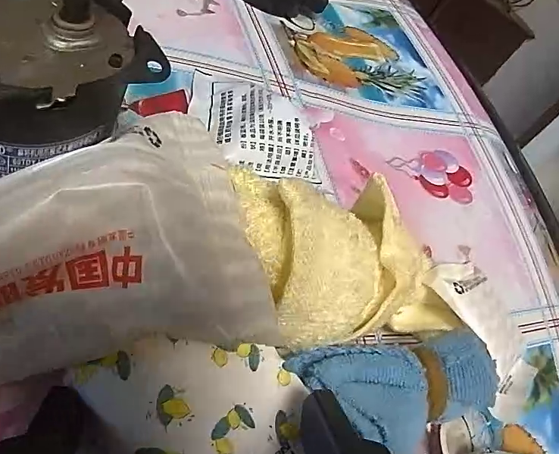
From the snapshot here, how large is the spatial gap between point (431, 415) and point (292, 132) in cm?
12.1

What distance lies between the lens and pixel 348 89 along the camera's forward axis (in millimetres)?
289

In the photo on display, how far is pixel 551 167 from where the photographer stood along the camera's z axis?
120.1 centimetres

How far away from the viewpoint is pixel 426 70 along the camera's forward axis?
0.34 m

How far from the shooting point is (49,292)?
0.302 feet

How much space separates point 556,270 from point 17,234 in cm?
30.2

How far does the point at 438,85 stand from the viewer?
1.082ft

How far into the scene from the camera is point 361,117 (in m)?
0.28

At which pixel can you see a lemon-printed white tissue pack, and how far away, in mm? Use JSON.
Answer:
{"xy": [226, 436], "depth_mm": 105}

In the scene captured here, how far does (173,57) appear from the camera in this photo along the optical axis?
22.4cm

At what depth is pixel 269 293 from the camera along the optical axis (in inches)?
4.53

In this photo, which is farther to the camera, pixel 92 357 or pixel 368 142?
pixel 368 142

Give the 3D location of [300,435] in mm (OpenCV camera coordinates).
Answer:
(7, 53, 113)

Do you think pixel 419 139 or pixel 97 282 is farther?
pixel 419 139

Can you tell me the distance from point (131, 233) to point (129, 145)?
0.02 meters

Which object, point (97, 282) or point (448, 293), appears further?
point (448, 293)

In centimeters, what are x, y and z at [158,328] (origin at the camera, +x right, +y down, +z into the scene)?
(-2.9, 2.4, 10.7)

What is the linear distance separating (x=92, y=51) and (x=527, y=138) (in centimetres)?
130.4
